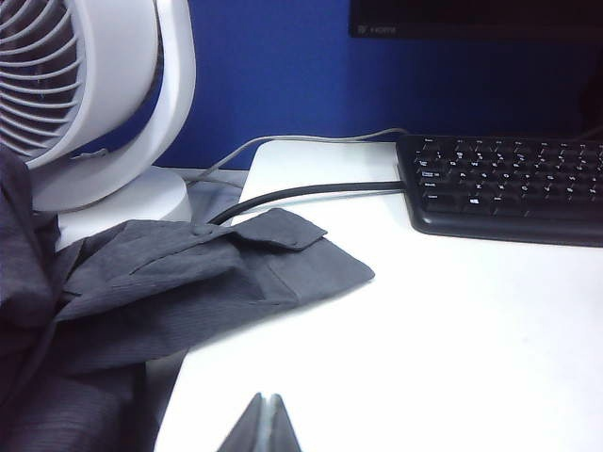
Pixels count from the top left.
[request] At what distance from the camera does the dark grey garment at column 188, row 282 appear? (in centimetres) Round it. Return JSON.
[reply] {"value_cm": 22}
[request] Estimate depth: pixel column 274, row 274. (in centimetres) Round it. Return JSON.
[reply] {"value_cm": 27}
[request] I wonder if pixel column 483, row 236 is further away from the camera than pixel column 126, row 126. Return JSON.
[reply] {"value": false}
[request] depth from camera for pixel column 365, row 325
(in centimetres) Round it. Return JSON.
[reply] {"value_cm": 25}
